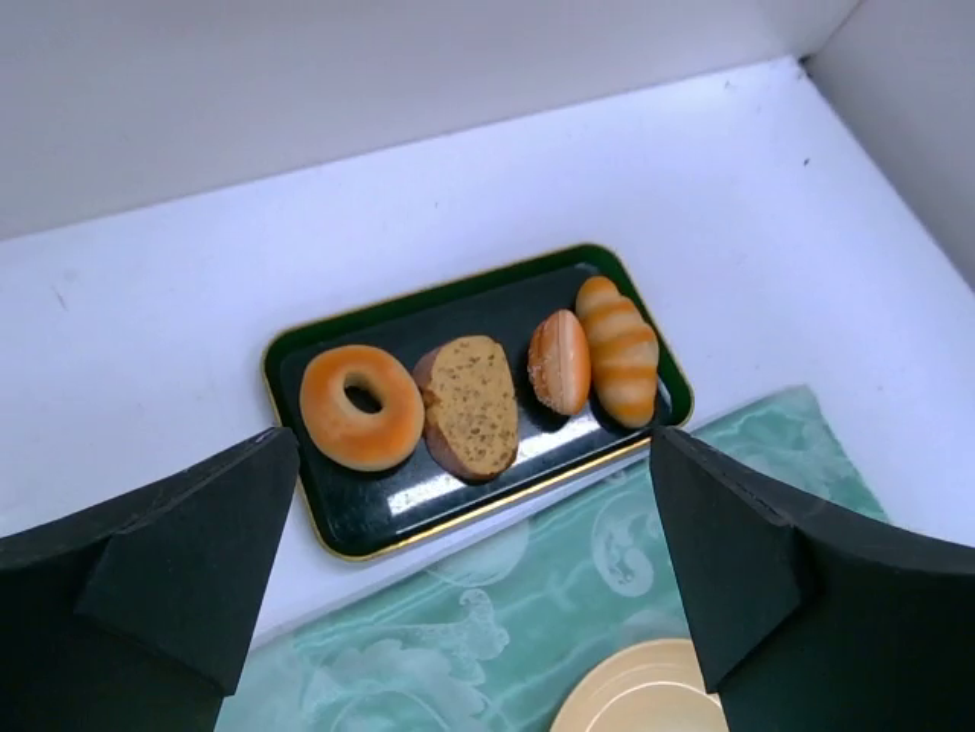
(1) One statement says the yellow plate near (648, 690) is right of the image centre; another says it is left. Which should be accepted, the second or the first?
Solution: the first
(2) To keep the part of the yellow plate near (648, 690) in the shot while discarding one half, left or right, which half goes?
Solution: left
